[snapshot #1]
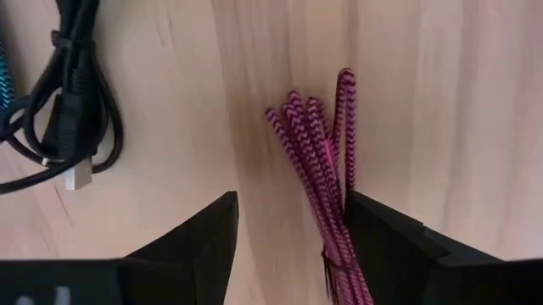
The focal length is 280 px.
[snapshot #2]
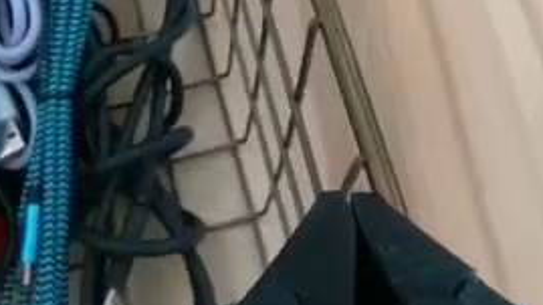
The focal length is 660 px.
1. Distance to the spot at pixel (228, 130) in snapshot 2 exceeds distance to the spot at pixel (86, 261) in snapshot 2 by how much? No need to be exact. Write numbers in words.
Four centimetres
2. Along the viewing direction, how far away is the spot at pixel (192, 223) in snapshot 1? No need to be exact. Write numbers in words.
Seven centimetres
